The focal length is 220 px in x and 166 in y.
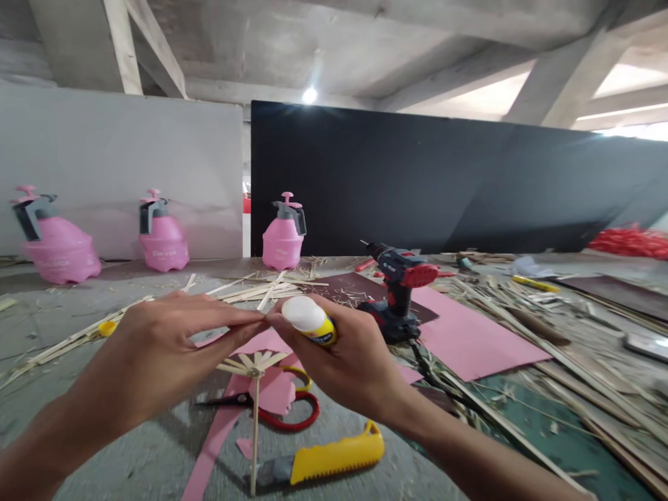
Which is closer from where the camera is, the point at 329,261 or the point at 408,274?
the point at 408,274

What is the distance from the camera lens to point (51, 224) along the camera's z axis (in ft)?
1.144

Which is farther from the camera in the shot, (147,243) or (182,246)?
(182,246)

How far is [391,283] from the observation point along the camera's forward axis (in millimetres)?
435

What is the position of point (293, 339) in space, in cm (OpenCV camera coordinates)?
(-3.0, 8.8, 15.9)

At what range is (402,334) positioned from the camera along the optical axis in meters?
0.449

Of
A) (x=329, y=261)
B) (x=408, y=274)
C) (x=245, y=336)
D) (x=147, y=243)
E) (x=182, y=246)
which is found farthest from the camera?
(x=329, y=261)

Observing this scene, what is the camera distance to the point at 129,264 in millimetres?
561

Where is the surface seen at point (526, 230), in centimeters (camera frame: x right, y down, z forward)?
(77.3, -11.4, 117.7)

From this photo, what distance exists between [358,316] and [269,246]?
21.22 inches

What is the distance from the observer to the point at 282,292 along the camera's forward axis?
1.854 feet

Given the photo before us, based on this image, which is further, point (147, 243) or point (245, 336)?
point (147, 243)

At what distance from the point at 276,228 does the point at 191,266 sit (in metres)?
0.330

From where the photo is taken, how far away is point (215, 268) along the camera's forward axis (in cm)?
63.6

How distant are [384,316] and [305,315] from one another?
36.7 cm

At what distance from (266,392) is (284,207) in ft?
1.774

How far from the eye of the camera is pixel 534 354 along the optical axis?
0.515 meters

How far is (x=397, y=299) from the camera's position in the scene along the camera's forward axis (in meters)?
0.442

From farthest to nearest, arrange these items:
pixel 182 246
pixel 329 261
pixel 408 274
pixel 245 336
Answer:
1. pixel 329 261
2. pixel 182 246
3. pixel 408 274
4. pixel 245 336

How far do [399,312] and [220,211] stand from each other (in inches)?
23.89

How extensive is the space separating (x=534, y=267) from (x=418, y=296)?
53.4cm

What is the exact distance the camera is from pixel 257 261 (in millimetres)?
737

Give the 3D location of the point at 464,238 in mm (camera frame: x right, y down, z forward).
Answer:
(517, -69, 1097)
